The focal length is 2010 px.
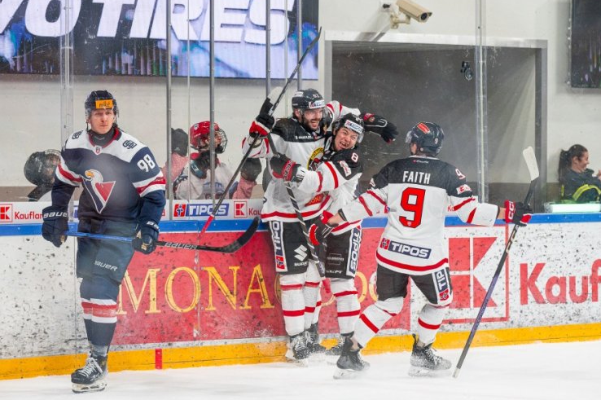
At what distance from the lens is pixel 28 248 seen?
9805 mm

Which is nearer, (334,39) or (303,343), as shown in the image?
(303,343)

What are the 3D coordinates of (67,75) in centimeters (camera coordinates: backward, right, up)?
(-1062, -123, 66)

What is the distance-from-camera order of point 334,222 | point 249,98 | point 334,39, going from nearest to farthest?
1. point 334,222
2. point 249,98
3. point 334,39

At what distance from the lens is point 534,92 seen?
15.0 metres

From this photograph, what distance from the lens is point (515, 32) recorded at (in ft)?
48.4

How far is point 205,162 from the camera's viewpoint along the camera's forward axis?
10976 millimetres

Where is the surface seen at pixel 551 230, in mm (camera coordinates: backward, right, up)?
(-11801, 1480, -177)

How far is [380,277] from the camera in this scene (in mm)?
9900

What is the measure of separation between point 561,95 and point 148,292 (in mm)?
5854

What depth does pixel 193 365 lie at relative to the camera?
10448mm

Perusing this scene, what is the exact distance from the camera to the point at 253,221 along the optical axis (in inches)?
411

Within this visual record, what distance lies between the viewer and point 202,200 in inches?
426

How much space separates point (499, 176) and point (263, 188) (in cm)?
228

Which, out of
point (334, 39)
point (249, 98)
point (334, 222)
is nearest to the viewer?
point (334, 222)

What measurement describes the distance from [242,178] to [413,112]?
2984 millimetres

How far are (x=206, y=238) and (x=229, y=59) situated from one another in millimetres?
1644

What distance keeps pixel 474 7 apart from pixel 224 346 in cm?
365

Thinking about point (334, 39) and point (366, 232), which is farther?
point (334, 39)

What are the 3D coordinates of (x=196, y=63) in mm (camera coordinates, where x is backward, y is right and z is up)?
(-11108, -574, 757)

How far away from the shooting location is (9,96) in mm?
10299

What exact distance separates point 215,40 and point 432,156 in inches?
84.3

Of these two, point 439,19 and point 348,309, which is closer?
point 348,309
